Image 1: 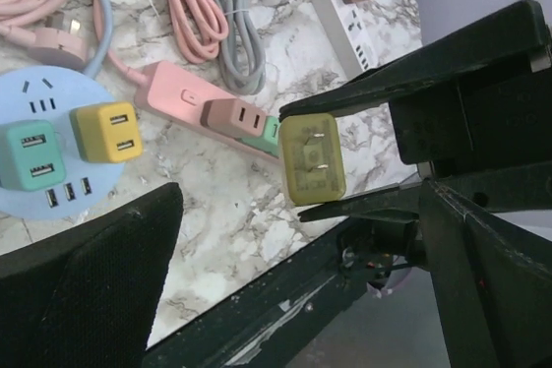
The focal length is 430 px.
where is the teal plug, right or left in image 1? Left
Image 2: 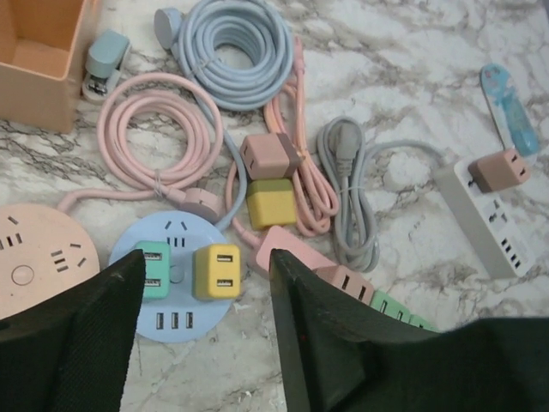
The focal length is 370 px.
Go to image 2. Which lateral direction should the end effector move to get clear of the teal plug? Right
